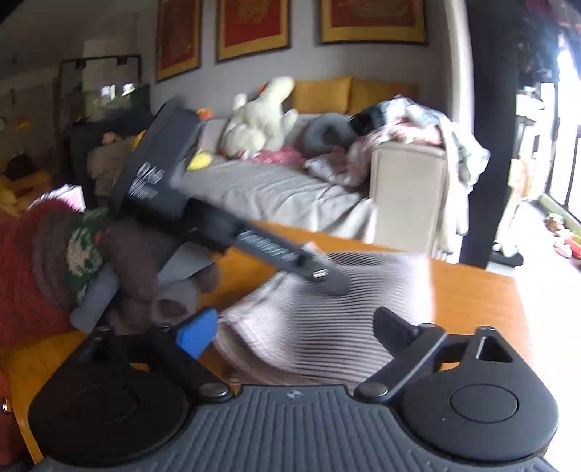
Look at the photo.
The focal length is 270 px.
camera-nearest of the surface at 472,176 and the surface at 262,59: surface at 472,176
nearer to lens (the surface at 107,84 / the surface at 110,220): surface at 110,220
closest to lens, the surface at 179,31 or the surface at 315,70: surface at 315,70
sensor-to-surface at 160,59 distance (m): 2.06
